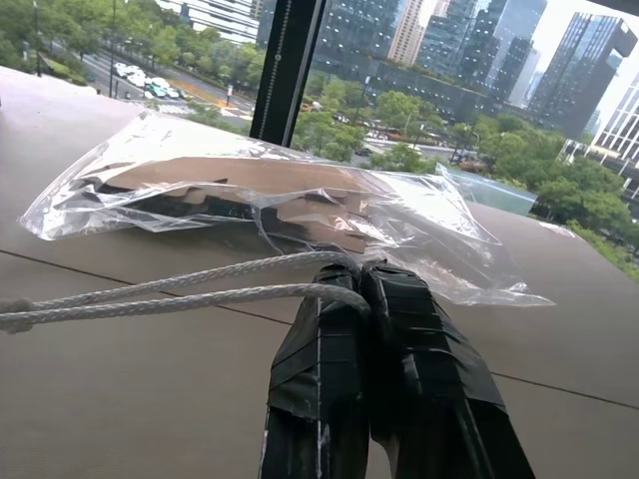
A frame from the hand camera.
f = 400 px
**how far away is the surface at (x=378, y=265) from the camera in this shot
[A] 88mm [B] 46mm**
A

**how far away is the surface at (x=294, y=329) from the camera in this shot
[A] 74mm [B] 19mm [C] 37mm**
A

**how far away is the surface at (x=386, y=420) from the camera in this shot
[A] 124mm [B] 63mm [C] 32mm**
B

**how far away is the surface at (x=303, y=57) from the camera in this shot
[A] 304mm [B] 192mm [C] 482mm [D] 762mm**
D

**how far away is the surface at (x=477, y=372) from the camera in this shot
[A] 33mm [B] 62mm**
B

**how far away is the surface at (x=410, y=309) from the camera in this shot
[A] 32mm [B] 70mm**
B

